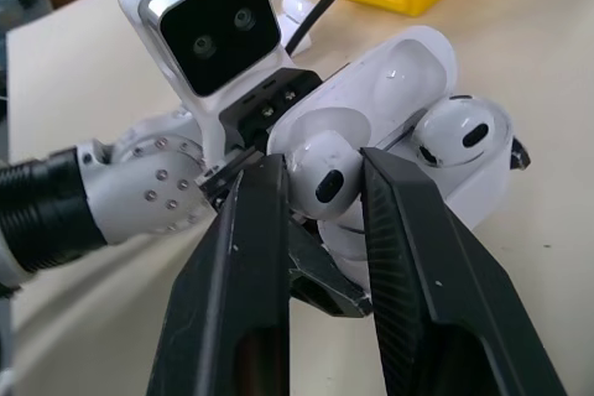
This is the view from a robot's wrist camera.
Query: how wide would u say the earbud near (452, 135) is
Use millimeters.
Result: 19 mm
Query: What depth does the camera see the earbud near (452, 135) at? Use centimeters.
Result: 11.6 cm
